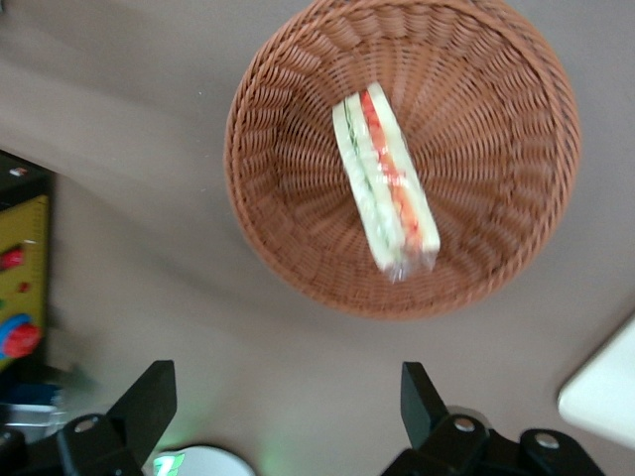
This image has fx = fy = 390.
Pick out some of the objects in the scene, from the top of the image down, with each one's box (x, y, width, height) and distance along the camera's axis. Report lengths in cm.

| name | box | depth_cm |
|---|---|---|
| brown wicker basket | [225, 0, 354, 319] | 33.4 |
| wrapped sandwich | [332, 83, 109, 199] | 27.8 |
| yellow black control box | [0, 151, 53, 220] | 39.5 |
| white plastic object | [559, 314, 76, 135] | 45.8 |

